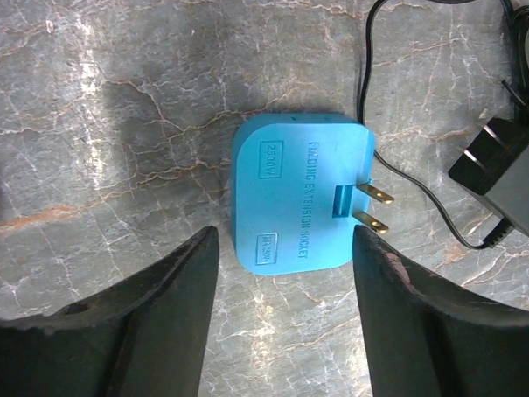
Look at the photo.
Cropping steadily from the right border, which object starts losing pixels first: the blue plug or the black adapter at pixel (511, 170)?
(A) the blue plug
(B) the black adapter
(B)
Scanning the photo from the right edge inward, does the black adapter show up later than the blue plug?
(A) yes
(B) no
(B)
